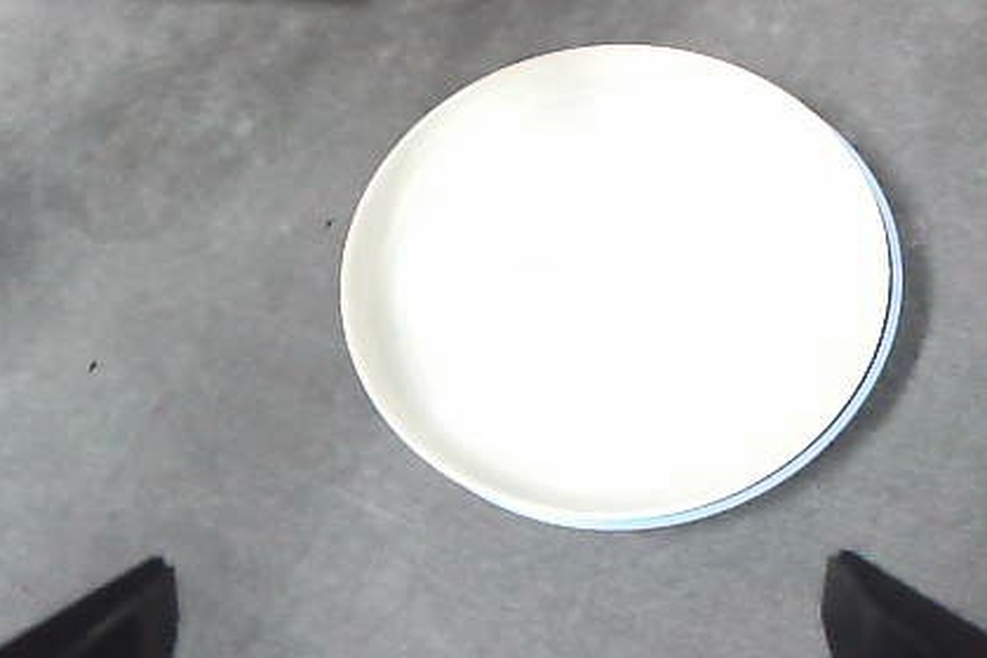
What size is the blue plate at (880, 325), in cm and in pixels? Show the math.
Physical size ≈ 20.2 cm
Opposite edges: (493, 506), (746, 71)
Apparent size = √((746 - 493)² + (506 - 71)²) = 503 px
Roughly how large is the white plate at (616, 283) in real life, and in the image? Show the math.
Physical size ≈ 20.0 cm
Opposite edges: (468, 490), (772, 84)
Apparent size = √((772 - 468)² + (490 - 84)²) = 507 px
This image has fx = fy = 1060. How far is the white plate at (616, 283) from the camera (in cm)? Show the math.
Depth = focal length · physical size / apparent size = 1060 · 20.0 / 507 = 41.8 cm
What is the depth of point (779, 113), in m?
0.419
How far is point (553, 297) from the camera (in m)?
0.426
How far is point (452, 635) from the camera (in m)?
0.378
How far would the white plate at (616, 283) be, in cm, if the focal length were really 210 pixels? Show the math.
Depth = focal length · physical size / apparent size = 210 · 20.0 / 507 = 8.3 cm
